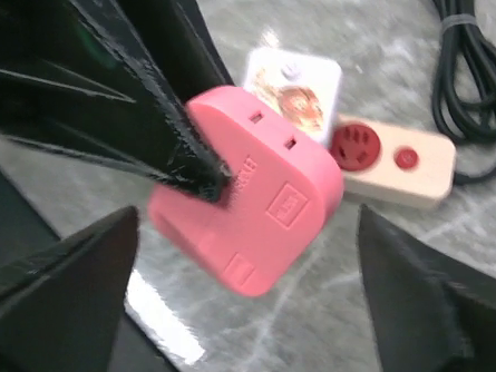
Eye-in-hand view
**Question:** If you covered the right half of this photo with your hand, would most of the beige power strip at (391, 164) still be visible?
**Answer:** no

**Question:** Suppose two grippers wait at opposite side edges of the image. Which one, right or left, has the longer reach to the beige power strip?
**Answer:** left

**Question:** If someone said the pink plug is nearer the camera than the beige power strip, would they be right or wrong?
**Answer:** right

